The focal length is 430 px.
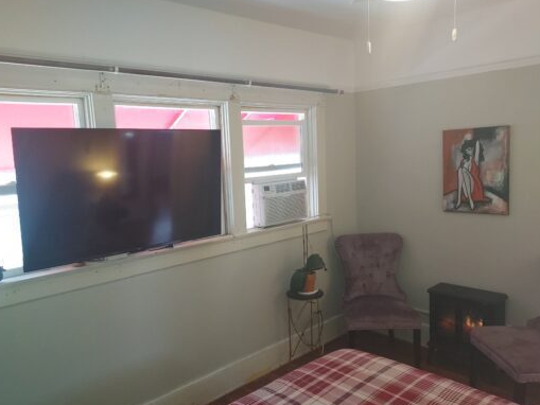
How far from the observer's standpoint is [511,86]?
292cm

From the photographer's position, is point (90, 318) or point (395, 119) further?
point (395, 119)

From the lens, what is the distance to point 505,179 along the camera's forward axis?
298cm

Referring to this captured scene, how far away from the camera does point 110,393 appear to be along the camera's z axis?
243 centimetres

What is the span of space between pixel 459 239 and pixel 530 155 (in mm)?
787

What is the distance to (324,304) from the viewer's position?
12.3 ft

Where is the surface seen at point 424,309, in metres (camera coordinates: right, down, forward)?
(1.31, 0.90, 3.59)

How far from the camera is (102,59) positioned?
2292mm

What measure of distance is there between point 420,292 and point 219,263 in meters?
1.78

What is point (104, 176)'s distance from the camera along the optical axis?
221 centimetres

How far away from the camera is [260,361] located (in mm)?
3215

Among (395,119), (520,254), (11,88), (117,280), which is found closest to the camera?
(11,88)

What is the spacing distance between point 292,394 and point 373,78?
272 cm

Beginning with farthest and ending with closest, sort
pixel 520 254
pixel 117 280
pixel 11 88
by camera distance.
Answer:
1. pixel 520 254
2. pixel 117 280
3. pixel 11 88

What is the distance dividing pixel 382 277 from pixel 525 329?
1088 mm

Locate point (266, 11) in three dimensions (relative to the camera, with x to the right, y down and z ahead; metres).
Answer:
(-0.02, -1.25, 2.81)

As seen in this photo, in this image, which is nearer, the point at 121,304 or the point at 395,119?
the point at 121,304

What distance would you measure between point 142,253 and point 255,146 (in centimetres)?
121

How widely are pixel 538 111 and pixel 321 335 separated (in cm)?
236

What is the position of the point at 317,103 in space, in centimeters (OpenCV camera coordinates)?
(39, -81, 350)

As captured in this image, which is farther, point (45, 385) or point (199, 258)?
point (199, 258)

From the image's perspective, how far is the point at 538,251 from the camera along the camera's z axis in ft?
9.55

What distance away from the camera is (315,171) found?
11.8 ft
